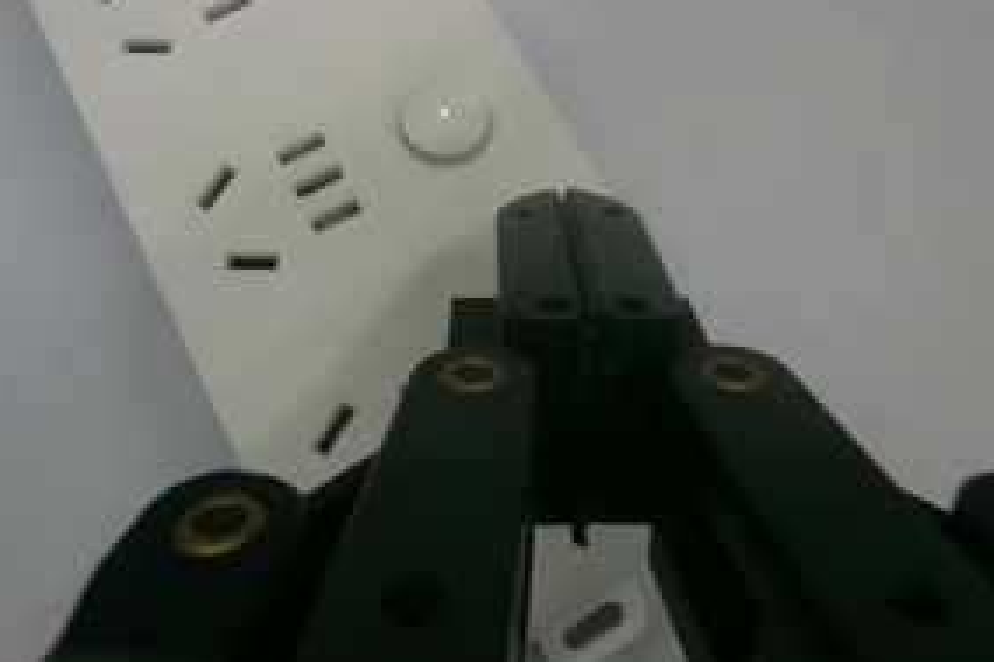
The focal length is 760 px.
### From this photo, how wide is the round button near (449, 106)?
15 mm

